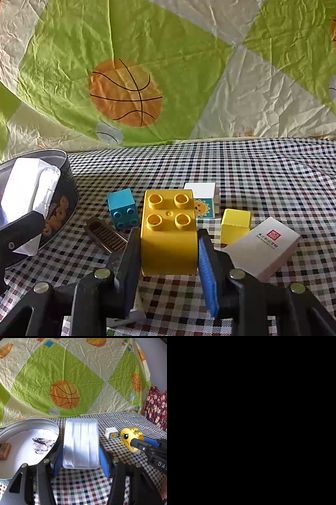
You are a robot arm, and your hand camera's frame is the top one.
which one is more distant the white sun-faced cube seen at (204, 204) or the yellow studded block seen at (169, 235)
The white sun-faced cube.
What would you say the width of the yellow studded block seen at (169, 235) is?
Around 3.1 centimeters.
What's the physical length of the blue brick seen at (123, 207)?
Around 5.0 centimeters.
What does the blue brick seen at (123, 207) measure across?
Around 3.2 centimeters.
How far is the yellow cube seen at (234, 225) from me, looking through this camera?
Around 18.8 centimeters.
